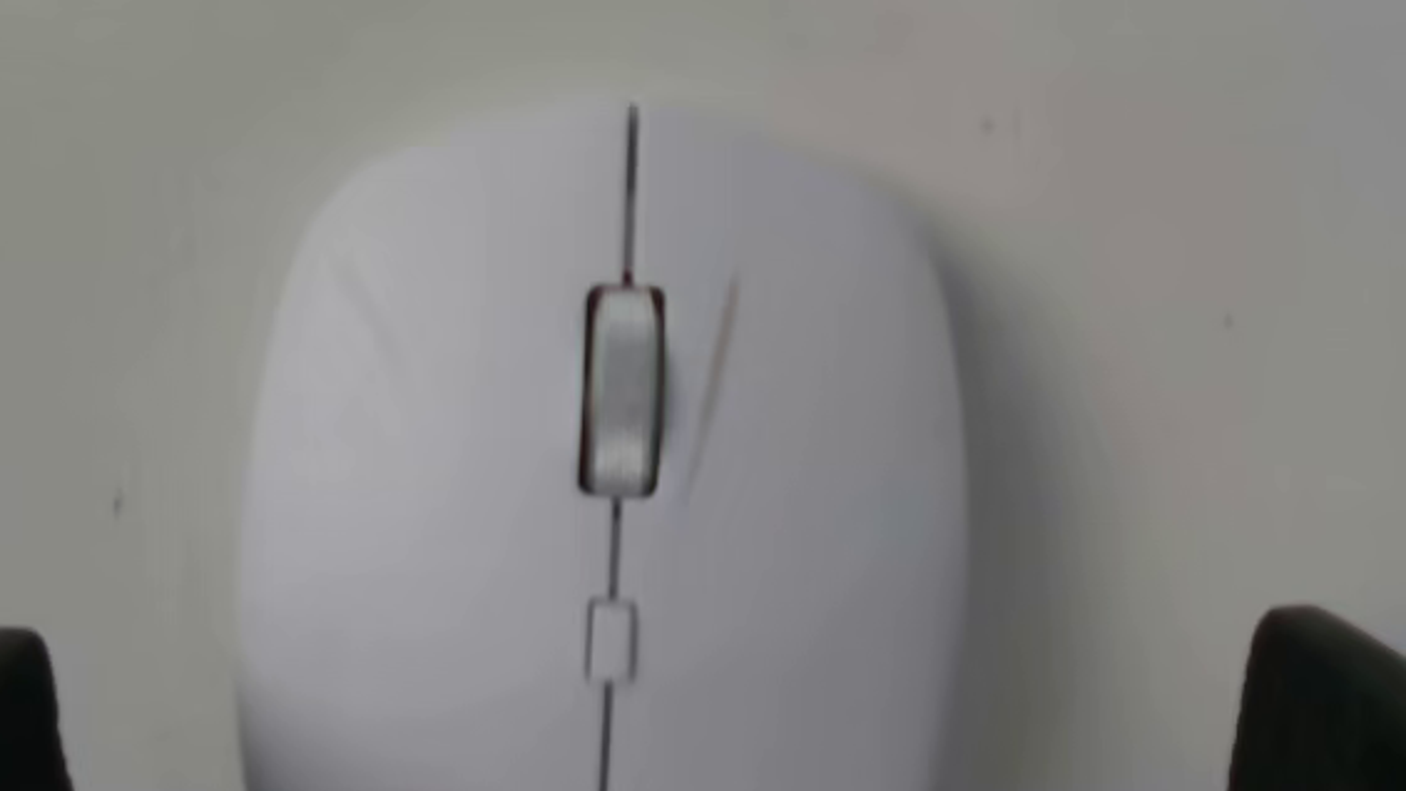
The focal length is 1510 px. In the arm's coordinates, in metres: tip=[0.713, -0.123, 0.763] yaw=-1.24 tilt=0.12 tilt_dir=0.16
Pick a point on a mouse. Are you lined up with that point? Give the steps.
Mouse: at (605, 493)
Spot straight below the gripper: (646, 645)
Error right in the image ≈ -0.004 m
Error up in the image ≈ 0.014 m
Image right, in the arm's axes = (cos(yaw), sin(yaw)) = (cos(-1.24), sin(-1.24)) = (0.325, -0.946)
Image up, in the arm's axes = (-sin(yaw), cos(yaw)) = (0.946, 0.325)
Move = error right * image right + error up * image up = -0.004 * (0.325, -0.946) + 0.014 * (0.946, 0.325) = (0.012, 0.008) m
Goal = tip + move = (0.713, -0.123) + (0.012, 0.008) = (0.725, -0.115) m
Distance to move = sqrt(0.012^2 + 0.008^2) = 0.014 m
Lined up (within 0.02 m)? 0.014 < 0.02, so yes
